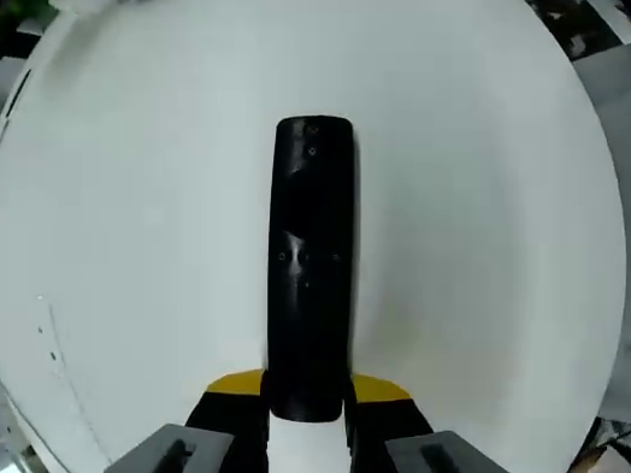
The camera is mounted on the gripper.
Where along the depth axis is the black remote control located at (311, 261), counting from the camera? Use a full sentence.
Along the camera's viewing axis, the black remote control located at (311, 261) is 4.1 inches out.
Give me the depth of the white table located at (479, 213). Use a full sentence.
The white table located at (479, 213) appears at a camera distance of 4.7 inches.
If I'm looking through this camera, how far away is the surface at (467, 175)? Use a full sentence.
Looking through the camera, the surface at (467, 175) is about 4.7 inches away.
